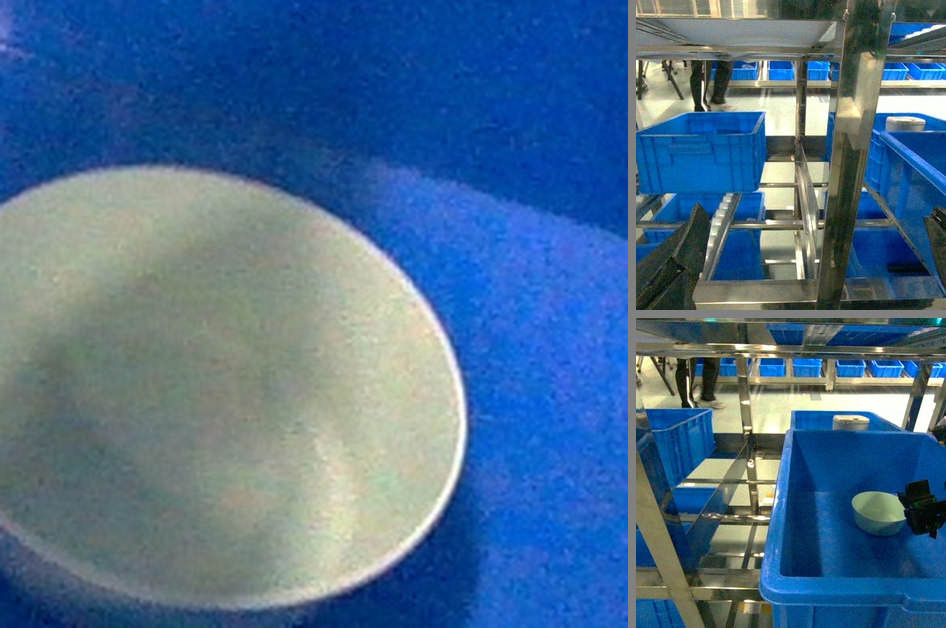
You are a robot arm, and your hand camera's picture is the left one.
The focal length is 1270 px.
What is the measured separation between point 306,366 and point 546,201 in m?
0.122

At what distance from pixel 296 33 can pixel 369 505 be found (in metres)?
0.153

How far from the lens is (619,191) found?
404mm

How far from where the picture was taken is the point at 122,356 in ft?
1.046

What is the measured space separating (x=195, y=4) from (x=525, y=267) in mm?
124

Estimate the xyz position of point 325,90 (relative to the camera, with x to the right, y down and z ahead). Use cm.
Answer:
(0.2, -6.6, 39.2)

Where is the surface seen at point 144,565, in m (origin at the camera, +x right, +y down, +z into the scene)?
(-0.038, 0.057, 0.285)

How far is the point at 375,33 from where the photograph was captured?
378 mm

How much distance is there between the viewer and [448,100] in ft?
1.277

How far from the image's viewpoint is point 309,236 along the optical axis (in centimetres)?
31.7

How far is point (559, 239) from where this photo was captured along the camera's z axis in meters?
0.406

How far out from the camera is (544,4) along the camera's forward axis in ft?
1.202

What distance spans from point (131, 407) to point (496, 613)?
0.326 feet

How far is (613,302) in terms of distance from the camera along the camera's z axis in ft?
1.296

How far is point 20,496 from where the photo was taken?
11.23 inches

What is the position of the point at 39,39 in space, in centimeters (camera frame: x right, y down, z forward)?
(-8.5, -8.5, 39.1)

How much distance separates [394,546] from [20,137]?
18.4cm
